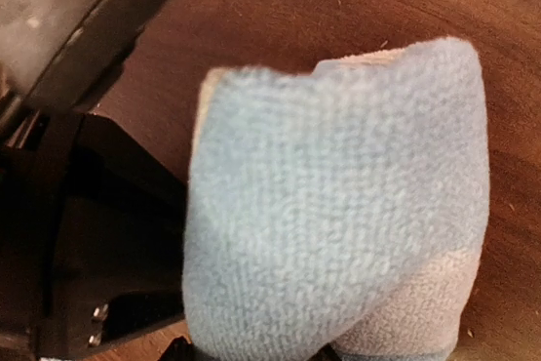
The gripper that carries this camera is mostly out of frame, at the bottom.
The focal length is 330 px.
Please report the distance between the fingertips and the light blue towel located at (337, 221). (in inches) 2.3 inches away.
